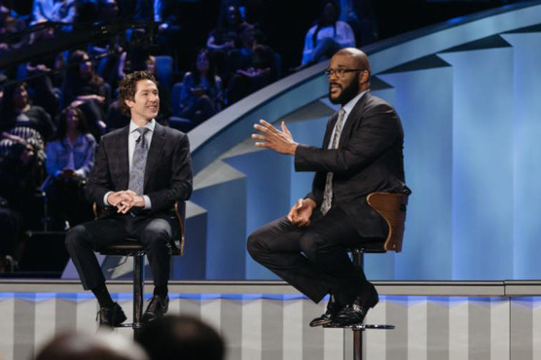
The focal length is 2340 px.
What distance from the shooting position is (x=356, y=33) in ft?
67.1

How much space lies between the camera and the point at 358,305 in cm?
889

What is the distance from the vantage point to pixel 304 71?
1346cm

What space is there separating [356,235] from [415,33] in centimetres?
450

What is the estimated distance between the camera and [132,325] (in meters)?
9.34

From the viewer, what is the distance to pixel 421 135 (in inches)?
529

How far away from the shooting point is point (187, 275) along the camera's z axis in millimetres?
12810

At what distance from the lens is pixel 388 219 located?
8.88 m

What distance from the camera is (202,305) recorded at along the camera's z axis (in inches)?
441

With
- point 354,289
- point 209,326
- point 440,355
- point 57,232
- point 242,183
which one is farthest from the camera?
point 57,232

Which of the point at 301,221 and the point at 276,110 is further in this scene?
the point at 276,110

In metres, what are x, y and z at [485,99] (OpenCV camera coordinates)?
(1.23, -0.46, 13.40)

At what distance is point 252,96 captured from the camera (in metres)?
13.2

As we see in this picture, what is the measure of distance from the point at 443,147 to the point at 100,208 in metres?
3.92

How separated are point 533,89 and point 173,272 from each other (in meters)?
2.33

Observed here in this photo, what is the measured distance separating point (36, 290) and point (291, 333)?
1.23 metres

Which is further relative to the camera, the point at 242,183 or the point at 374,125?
the point at 242,183

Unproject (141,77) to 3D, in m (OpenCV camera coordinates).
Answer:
(-0.55, -0.44, 9.97)

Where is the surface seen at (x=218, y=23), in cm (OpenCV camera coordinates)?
(-48, -144, 2162)

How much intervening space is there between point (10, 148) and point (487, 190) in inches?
167

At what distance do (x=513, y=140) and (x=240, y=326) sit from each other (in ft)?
9.30

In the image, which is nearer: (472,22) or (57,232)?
(472,22)

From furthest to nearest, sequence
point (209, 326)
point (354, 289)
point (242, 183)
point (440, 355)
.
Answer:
point (242, 183) > point (440, 355) > point (354, 289) > point (209, 326)
